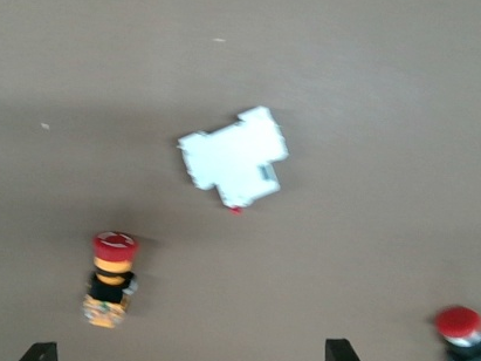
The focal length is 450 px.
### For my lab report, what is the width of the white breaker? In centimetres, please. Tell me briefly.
Somewhere near 8.1 cm.

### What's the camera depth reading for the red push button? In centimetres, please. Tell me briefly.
Maybe 38.6 cm.

